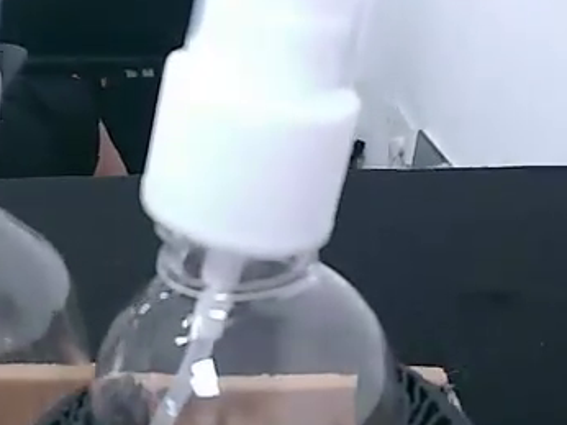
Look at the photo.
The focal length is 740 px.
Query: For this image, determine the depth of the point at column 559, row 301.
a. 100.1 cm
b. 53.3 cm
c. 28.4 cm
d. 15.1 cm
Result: c.
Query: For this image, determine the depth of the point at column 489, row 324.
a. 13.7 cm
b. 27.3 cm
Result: b.
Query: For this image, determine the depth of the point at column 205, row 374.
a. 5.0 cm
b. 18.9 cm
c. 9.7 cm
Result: c.
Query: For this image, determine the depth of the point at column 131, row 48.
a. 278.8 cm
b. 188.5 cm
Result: b.
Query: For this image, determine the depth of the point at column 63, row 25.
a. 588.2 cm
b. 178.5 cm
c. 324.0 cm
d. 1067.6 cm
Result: b.
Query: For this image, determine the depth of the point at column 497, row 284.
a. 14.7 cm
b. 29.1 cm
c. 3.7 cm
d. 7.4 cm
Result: b.
